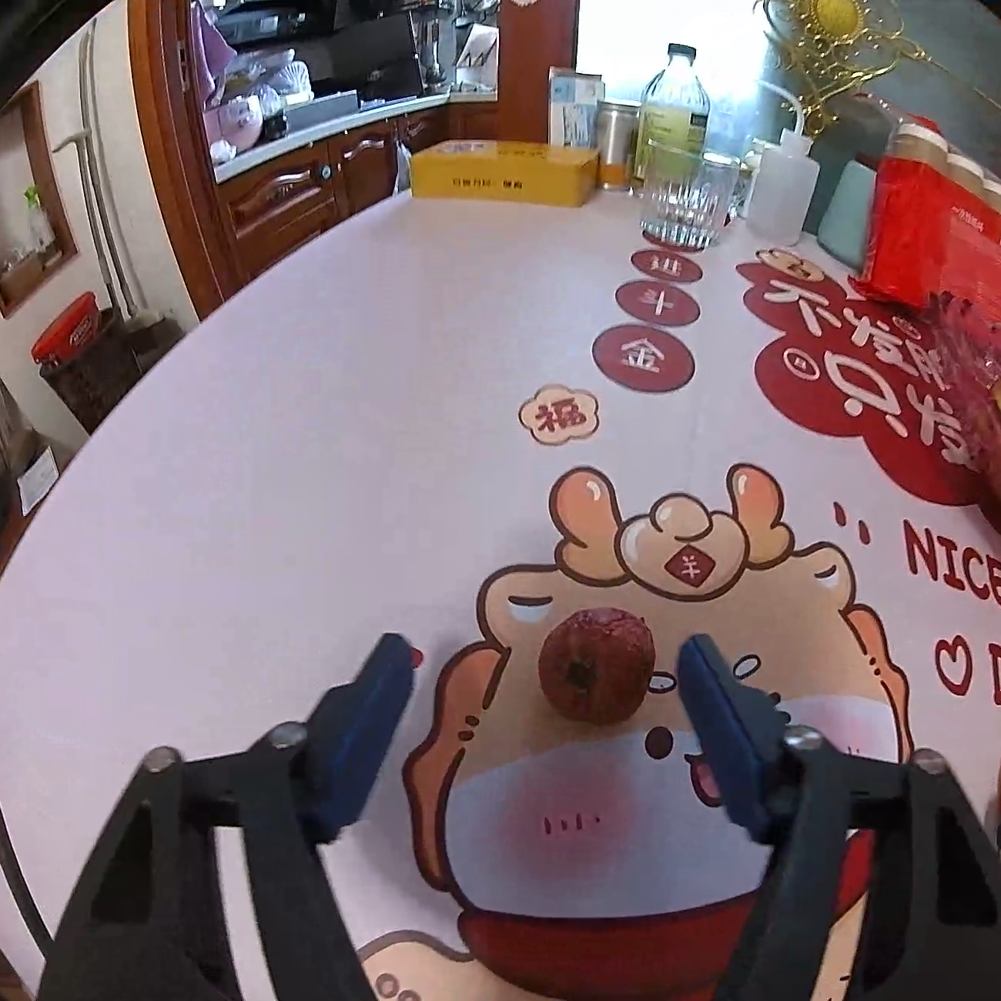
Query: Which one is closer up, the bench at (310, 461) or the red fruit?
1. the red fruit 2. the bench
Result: 1
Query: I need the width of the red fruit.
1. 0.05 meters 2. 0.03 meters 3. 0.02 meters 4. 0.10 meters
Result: 2
